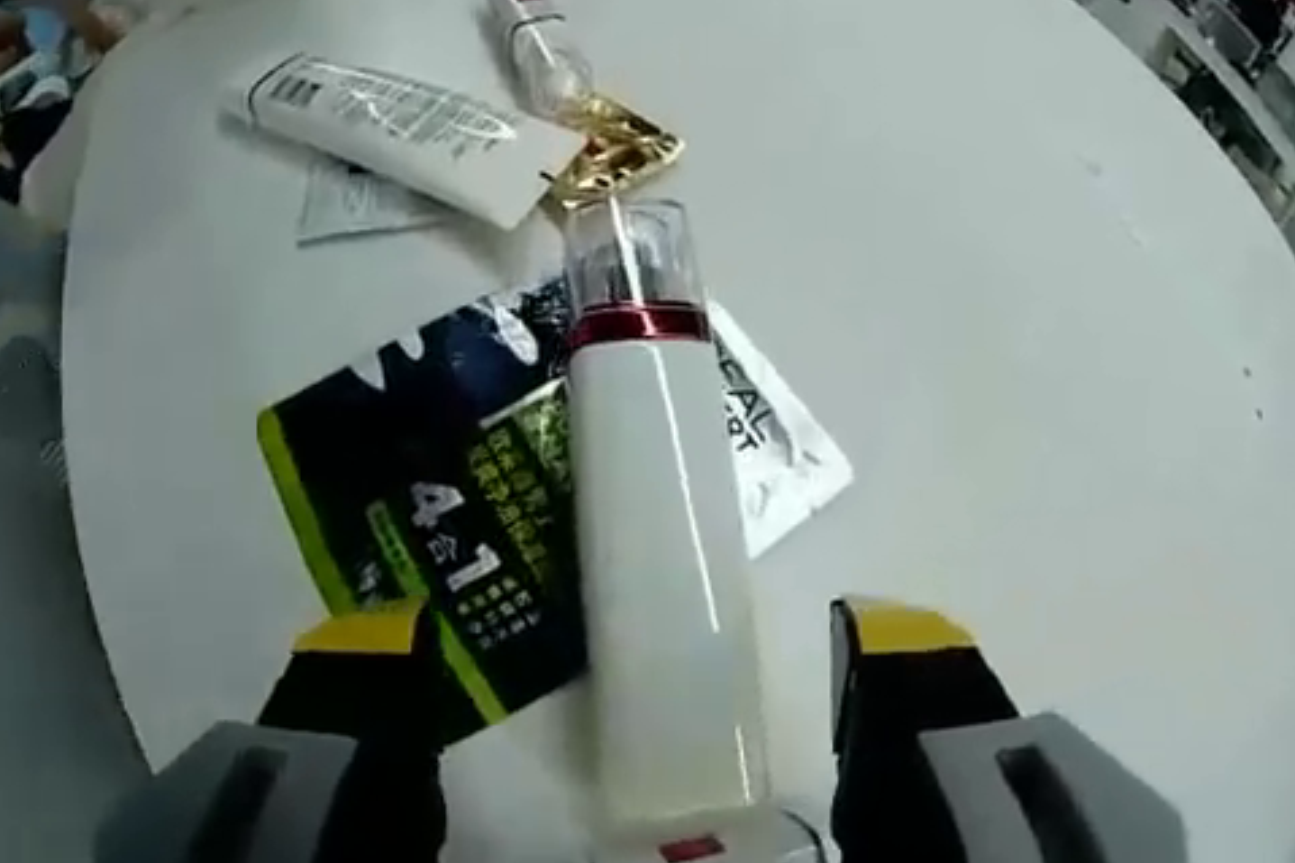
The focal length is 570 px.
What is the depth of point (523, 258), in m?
0.201
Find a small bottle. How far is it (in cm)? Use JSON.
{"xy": [552, 74], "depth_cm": 22.8}
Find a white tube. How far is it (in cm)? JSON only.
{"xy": [469, 155], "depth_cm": 19.8}
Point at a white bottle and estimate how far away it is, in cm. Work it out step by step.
Location: (655, 474)
Edge pixels: (578, 516), (736, 501)
Apparent size = √((736 - 578)² + (516 - 501)²) = 159 px
Real size ≈ 3.8 cm
Distance from the camera = focal length · real size / apparent size = 570 · 3.8 / 159 = 13.6 cm
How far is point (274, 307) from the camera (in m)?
0.181
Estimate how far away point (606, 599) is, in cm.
12.3
